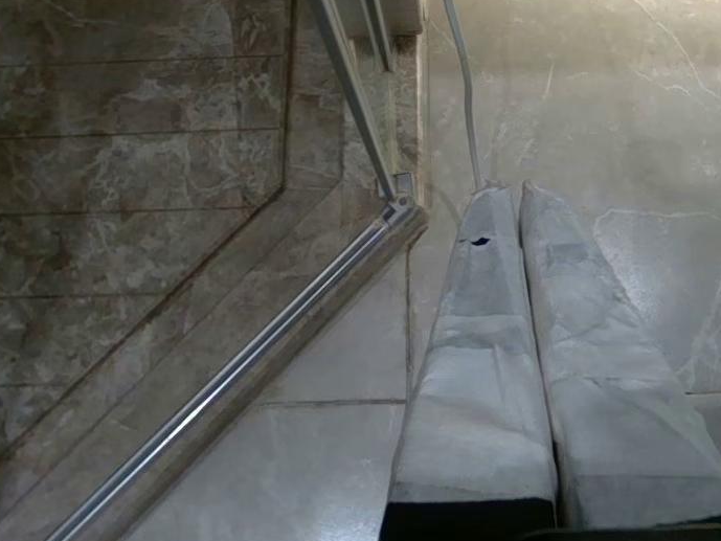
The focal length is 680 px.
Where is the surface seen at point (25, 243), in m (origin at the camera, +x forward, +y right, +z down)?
(0.569, -0.257, -0.022)

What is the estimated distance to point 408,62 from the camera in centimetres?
55.0

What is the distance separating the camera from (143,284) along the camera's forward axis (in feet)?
1.80

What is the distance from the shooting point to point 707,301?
503 millimetres

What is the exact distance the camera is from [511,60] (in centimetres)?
56.7

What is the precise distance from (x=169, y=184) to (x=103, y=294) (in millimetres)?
98

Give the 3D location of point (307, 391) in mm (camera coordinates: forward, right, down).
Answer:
(532, -39, 91)

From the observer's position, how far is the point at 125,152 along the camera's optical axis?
578 millimetres

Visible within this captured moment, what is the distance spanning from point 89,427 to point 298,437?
0.15m

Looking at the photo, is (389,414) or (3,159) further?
(3,159)

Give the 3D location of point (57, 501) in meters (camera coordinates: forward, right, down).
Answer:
(0.519, -0.210, 0.162)

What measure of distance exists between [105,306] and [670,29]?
514mm

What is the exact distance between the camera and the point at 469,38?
1.892 ft

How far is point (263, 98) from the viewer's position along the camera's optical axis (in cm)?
57.8

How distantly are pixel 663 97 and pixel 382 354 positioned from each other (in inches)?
12.47

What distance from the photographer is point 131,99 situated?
1.935 feet

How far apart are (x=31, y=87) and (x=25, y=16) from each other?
0.07 metres

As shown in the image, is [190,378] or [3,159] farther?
[3,159]

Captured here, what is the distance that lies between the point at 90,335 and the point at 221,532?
175mm

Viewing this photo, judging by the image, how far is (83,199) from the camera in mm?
572
